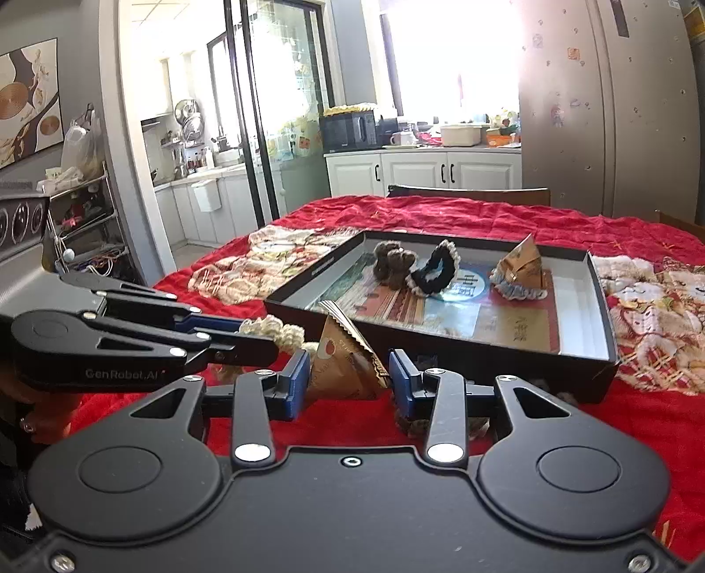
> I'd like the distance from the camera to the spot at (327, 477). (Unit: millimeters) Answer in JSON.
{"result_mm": 51}
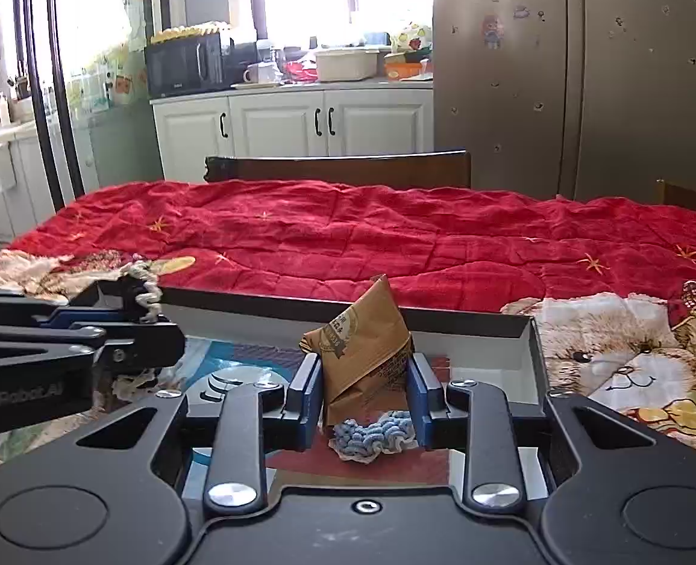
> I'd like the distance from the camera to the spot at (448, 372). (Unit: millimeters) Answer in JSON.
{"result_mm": 259}
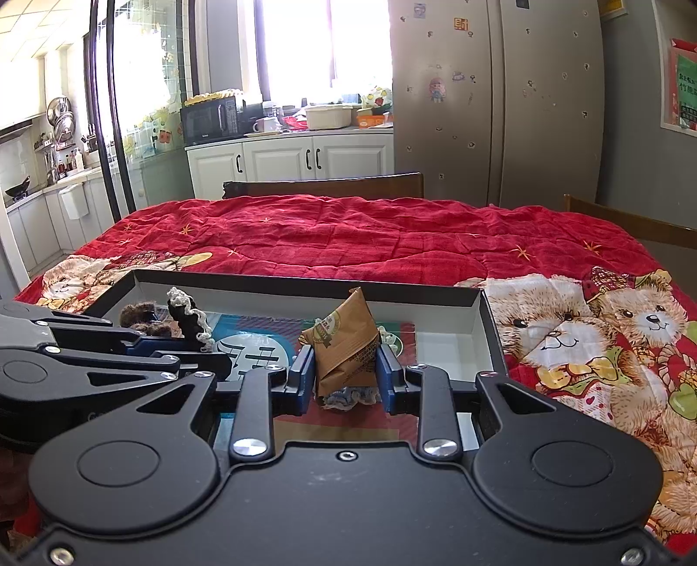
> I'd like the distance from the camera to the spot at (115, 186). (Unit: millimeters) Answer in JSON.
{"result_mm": 1495}
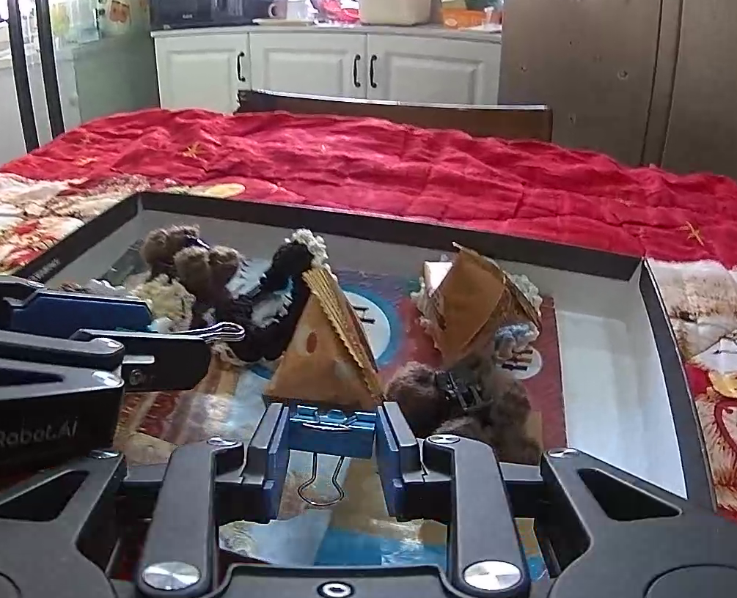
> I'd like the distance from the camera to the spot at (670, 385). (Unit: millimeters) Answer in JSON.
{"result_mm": 200}
